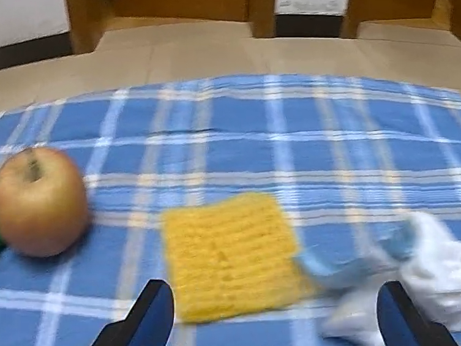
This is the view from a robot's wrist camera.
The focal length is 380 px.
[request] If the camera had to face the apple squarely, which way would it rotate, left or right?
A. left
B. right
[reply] A
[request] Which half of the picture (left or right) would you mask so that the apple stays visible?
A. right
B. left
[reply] A
